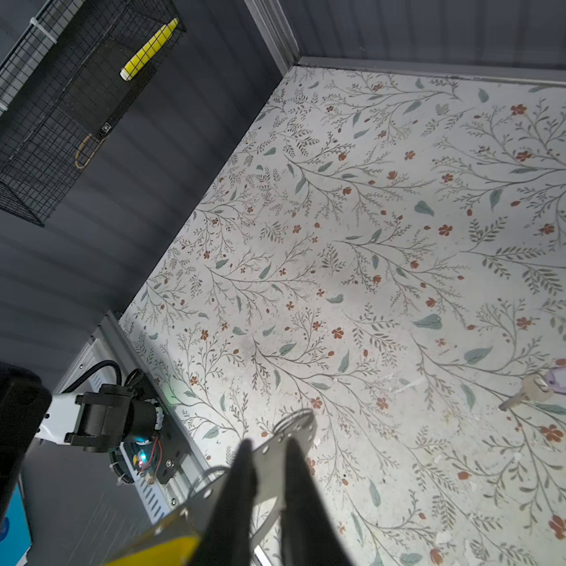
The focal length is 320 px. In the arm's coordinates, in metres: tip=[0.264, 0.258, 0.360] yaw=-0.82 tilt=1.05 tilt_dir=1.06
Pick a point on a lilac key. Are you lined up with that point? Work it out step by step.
Lilac key: at (557, 385)
Where the gripper would land if lowered vertically: (416, 468)
Error right in the picture ≈ 0.149 m
Error up in the picture ≈ 0.070 m
Picture right, in the arm's axes = (cos(yaw), sin(yaw)) = (cos(-0.82), sin(-0.82)) = (0.682, -0.731)
Picture up, in the arm's axes = (-sin(yaw), cos(yaw)) = (0.731, 0.682)
Move = error right * picture right + error up * picture up = 0.149 * (0.682, -0.731) + 0.070 * (0.731, 0.682) = (0.153, -0.061) m
Goal = tip + move = (0.264, 0.258) + (0.153, -0.061) = (0.417, 0.197) m
Length of the move = sqrt(0.153^2 + (-0.061)^2) = 0.165 m
Lined up (within 0.02 m)? 0.165 >= 0.02, so no
